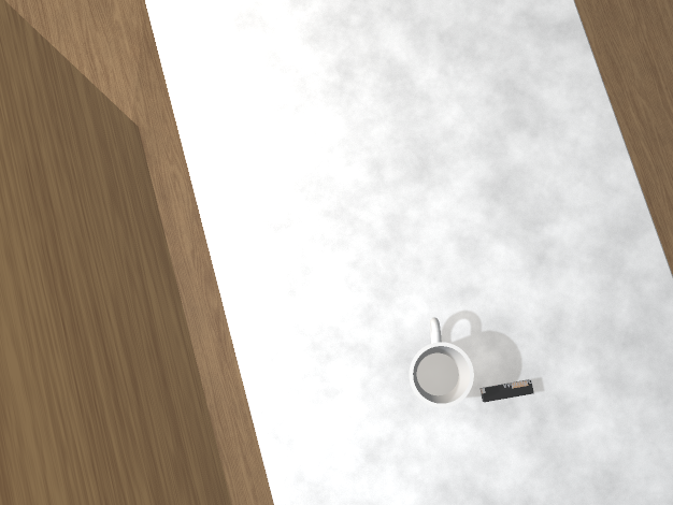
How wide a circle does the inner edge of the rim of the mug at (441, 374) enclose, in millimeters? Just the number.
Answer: 65
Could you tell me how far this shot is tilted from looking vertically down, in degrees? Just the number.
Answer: 10
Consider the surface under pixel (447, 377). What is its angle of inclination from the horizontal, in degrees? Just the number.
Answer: 0
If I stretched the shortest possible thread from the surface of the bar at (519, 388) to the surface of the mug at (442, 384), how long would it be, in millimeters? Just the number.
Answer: 23
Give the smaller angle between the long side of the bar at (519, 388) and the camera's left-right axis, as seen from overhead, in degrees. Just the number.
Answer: 9
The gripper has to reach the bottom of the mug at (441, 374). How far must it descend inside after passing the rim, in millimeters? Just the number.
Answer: 73
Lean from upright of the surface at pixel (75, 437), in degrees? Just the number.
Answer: 0
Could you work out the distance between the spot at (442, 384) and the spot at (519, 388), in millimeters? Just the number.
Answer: 95
